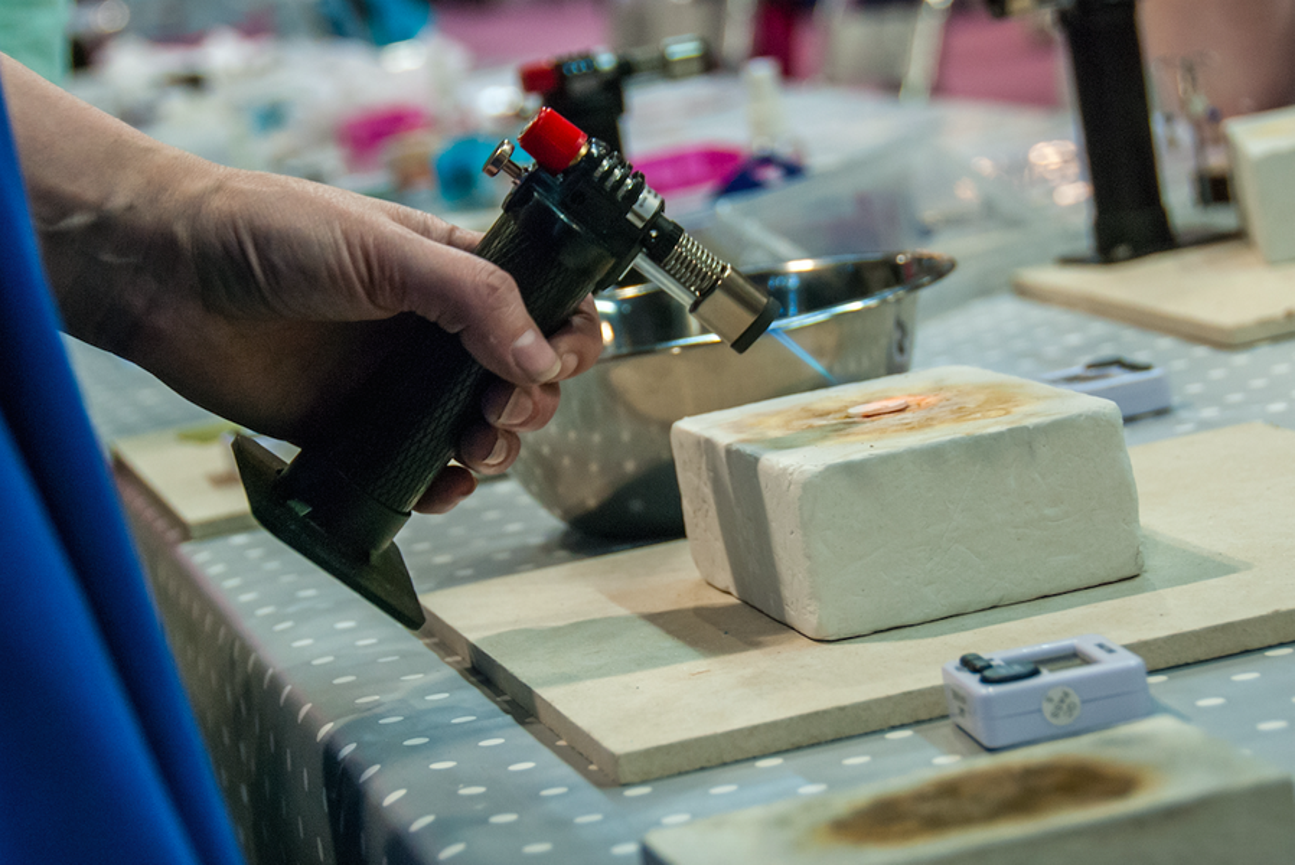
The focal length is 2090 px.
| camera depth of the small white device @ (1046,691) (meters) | 0.556 |
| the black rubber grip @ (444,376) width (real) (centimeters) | 3.4 |
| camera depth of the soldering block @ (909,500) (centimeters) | 63.1 |
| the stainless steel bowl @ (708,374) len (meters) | 0.175 |
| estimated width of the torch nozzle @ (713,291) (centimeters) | 2.0 |
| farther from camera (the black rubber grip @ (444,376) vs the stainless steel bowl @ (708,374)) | stainless steel bowl |
